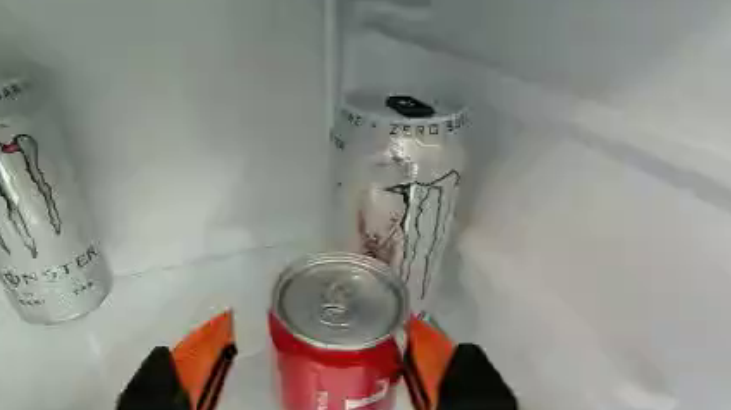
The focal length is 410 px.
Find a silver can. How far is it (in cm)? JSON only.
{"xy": [418, 193], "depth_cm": 18.0}
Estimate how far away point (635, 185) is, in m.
0.140
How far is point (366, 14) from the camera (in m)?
0.270
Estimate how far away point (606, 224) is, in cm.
15.3
